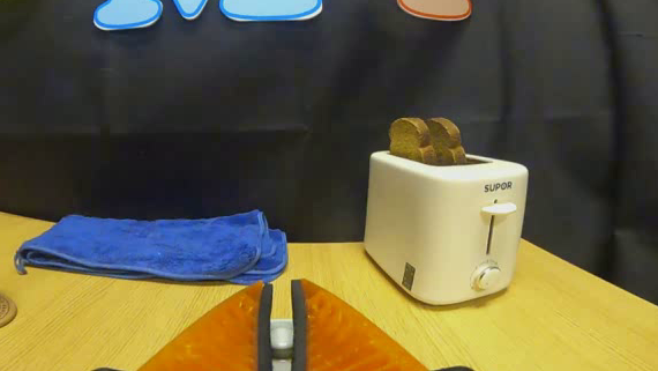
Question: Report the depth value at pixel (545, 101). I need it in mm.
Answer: 550 millimeters

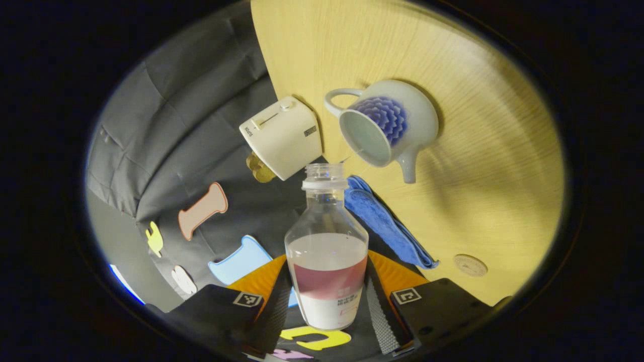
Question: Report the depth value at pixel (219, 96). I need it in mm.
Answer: 393 millimeters

